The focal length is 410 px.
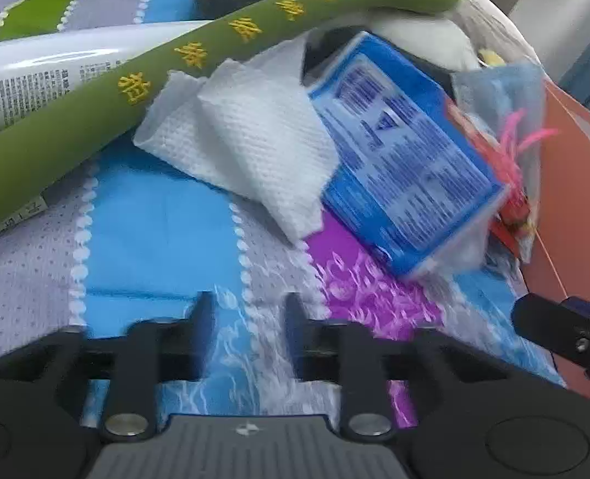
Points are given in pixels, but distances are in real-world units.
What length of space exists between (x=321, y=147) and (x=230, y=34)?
0.09 metres

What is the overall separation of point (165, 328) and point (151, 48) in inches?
6.61

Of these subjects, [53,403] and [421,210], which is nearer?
[53,403]

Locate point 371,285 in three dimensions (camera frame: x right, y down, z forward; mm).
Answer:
(45, 27, 237)

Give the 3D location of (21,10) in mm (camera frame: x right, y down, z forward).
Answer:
(-211, -178, 232)

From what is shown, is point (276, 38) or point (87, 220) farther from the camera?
point (276, 38)

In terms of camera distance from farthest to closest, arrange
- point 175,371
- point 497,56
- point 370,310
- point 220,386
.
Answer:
point 497,56
point 370,310
point 220,386
point 175,371

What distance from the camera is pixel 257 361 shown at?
183 millimetres

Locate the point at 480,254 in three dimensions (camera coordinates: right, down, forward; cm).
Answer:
(11.7, 1.1, 24.1)

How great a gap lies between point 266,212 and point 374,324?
0.09 metres

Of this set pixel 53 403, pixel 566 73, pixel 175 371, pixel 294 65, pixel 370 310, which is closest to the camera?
pixel 53 403

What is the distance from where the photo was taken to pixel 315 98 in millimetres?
268

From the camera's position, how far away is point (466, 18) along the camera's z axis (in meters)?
0.56

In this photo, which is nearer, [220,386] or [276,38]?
[220,386]

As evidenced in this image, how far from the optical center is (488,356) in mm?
86

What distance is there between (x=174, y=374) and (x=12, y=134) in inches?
5.57

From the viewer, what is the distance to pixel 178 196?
8.44 inches

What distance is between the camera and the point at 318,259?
0.762ft

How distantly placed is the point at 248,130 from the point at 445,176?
0.384 feet

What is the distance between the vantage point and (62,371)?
70 millimetres

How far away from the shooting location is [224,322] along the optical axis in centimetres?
18.6

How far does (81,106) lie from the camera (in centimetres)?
16.8

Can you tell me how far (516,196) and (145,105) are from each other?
0.27 m
